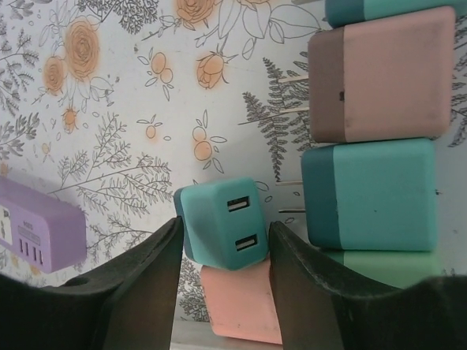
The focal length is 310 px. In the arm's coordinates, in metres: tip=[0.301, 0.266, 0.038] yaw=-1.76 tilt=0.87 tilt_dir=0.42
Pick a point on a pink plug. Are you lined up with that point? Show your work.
Pink plug: pixel (240, 311)
Going straight down, the gripper lands at: (225, 227)
Error right in the image ≈ 0.009 m
Error up in the image ≈ -0.041 m
Image right, in the arm's axes = (cos(yaw), sin(yaw)) = (cos(-1.76), sin(-1.76)) = (-0.188, -0.982)
Image up, in the arm's axes = (-sin(yaw), cos(yaw)) = (0.982, -0.188)
Move = error right × image right + error up × image up = 0.009 × (-0.188, -0.982) + (-0.041) × (0.982, -0.188) = (-0.042, -0.001) m
New position = tip + move = (0.301, 0.266) + (-0.042, -0.001) = (0.259, 0.265) m
Distance to move = √((-0.042)² + (-0.001)²) = 0.042 m
Lined up (within 0.02 m)? 0.042 ≥ 0.02, so no
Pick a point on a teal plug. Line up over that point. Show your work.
Teal plug: pixel (221, 221)
Going straight down, the gripper lands at: (225, 227)
Error right in the image ≈ 0.007 m
Error up in the image ≈ 0.008 m
Image right, in the arm's axes = (cos(yaw), sin(yaw)) = (cos(-1.76), sin(-1.76)) = (-0.188, -0.982)
Image up, in the arm's axes = (-sin(yaw), cos(yaw)) = (0.982, -0.188)
Move = error right × image right + error up × image up = 0.007 × (-0.188, -0.982) + 0.008 × (0.982, -0.188) = (0.007, -0.008) m
New position = tip + move = (0.301, 0.266) + (0.007, -0.008) = (0.308, 0.258) m
Distance to move = √(0.007² + (-0.008)²) = 0.011 m
Lined up already (within 0.02 m)? 0.011 < 0.02, so yes
